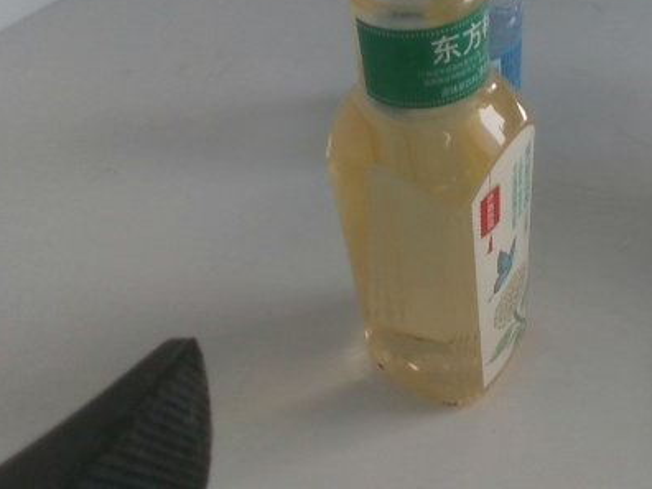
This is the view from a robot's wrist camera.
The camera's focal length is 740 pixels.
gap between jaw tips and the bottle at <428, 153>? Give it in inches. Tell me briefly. The bottle at <428, 153> lies roughly 4.5 in from the fingertips.
